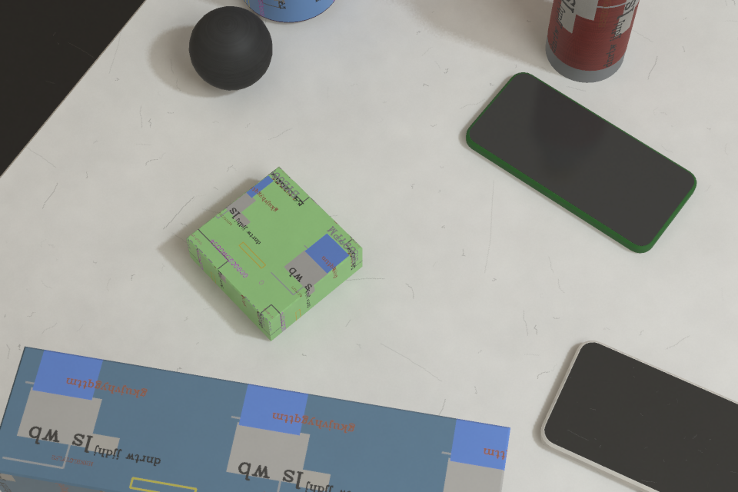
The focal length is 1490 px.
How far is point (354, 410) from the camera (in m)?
0.589
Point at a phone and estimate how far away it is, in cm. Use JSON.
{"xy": [581, 161], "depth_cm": 99.3}
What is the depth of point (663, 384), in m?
0.921
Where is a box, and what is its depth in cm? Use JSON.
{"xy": [275, 253], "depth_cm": 94.0}
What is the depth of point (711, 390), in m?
0.920
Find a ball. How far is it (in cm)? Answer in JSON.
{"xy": [231, 48], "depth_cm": 98.2}
